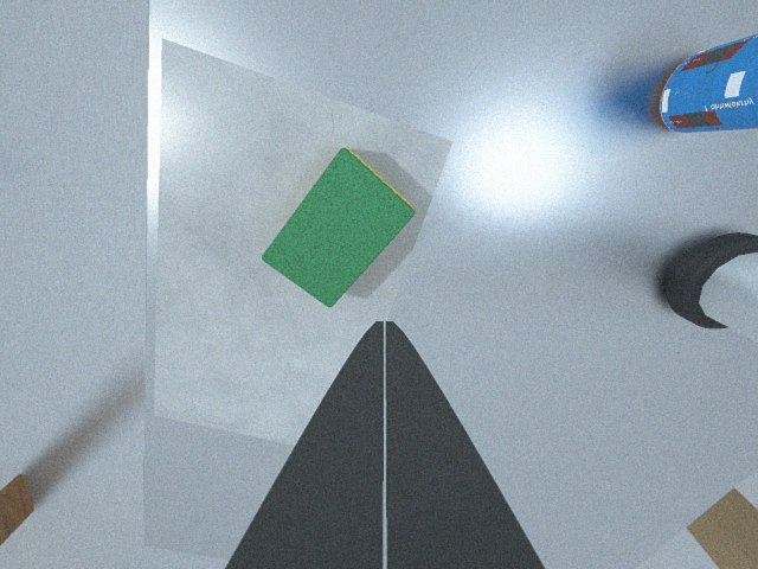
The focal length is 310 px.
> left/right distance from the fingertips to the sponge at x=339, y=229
3.5 cm left
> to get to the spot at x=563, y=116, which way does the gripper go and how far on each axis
13.8 cm right, 10.1 cm up, 14.9 cm forward
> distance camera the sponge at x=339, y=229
approx. 23.7 cm
